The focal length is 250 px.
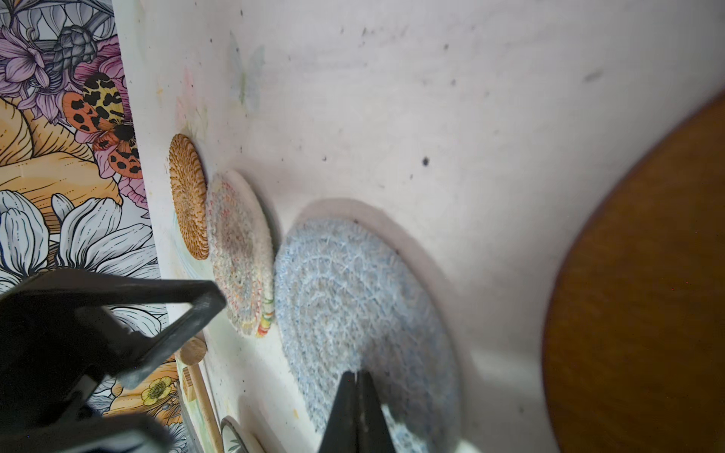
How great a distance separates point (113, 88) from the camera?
41.8 centimetres

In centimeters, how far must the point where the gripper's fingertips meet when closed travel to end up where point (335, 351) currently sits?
1.6

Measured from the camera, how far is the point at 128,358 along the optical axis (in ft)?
0.429

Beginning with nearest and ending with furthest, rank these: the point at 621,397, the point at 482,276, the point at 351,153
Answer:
1. the point at 621,397
2. the point at 482,276
3. the point at 351,153

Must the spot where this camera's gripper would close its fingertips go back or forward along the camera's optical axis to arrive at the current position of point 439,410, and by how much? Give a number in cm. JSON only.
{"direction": "back", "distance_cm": 1.9}

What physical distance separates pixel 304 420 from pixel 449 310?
13.0 centimetres

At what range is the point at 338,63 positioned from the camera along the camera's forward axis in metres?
0.088

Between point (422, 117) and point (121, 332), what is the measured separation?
6.76 inches

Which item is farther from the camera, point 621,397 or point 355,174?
point 355,174

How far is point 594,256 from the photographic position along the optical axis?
0.043 m

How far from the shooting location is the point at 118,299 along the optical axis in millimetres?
114

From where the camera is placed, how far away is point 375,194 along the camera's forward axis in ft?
0.284

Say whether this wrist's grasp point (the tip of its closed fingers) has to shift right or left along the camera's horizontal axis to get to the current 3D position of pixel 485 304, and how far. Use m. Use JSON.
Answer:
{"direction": "right", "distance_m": 0.035}

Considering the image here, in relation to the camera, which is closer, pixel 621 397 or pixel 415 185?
pixel 621 397

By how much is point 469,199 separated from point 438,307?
31 mm

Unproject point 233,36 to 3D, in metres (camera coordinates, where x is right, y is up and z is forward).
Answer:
(-0.064, 0.101, 0.135)

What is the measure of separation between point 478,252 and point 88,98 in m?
0.602

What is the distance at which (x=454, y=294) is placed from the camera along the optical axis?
7.3cm

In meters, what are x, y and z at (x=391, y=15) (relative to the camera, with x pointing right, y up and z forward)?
(0.010, 0.059, 0.071)

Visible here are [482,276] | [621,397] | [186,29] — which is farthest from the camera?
[186,29]

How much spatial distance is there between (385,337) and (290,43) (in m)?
0.113

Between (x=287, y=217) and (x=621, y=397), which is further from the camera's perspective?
(x=287, y=217)

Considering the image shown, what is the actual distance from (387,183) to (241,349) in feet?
0.656

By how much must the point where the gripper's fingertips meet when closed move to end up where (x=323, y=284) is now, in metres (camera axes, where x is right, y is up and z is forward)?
(-0.012, 0.033, 0.011)

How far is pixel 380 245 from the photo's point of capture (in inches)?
3.28

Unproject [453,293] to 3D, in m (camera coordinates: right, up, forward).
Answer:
(0.028, -0.014, 0.073)

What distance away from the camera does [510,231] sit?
60 mm
